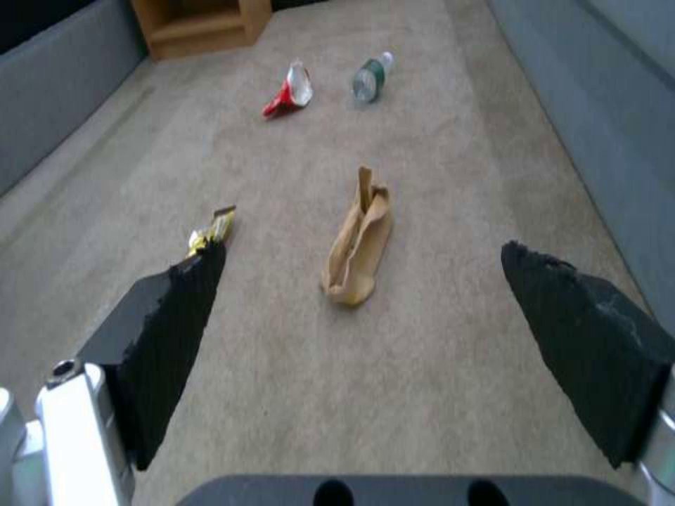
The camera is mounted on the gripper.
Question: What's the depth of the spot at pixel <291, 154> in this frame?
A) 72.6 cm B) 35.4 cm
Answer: A)

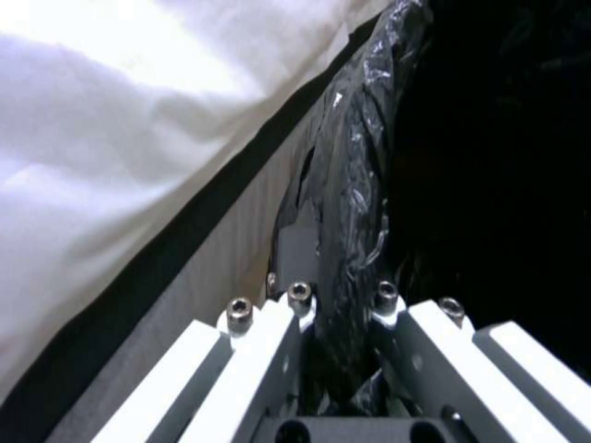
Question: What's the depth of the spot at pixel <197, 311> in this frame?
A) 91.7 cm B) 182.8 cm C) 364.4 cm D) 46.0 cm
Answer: D)

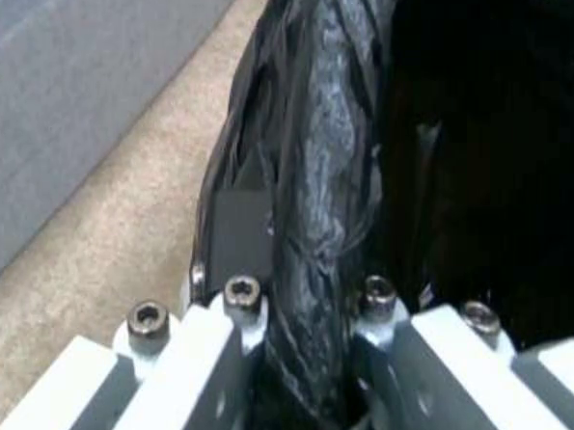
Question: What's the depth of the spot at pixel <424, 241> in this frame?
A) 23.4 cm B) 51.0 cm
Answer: A)

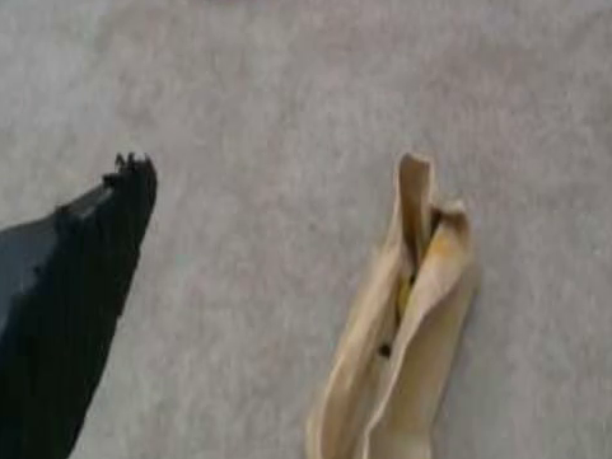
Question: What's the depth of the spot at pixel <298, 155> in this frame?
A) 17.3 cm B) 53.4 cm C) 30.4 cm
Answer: B)

